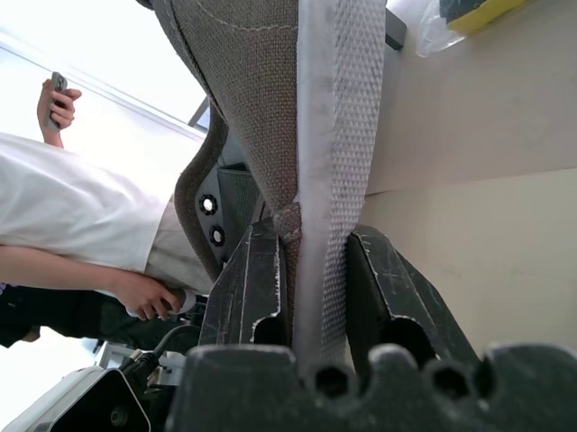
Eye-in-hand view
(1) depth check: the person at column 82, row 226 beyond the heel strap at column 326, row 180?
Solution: yep
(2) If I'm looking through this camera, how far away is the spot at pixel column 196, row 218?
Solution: 134 mm
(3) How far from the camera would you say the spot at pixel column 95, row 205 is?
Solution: 836 mm
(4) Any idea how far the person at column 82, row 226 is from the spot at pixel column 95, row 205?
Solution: 55 mm
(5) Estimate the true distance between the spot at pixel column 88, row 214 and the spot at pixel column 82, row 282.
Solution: 156 mm
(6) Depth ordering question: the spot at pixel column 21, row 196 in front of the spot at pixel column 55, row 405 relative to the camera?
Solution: nope
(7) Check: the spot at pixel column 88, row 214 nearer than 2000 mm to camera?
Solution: yep
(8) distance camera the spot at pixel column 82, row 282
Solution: 798 mm
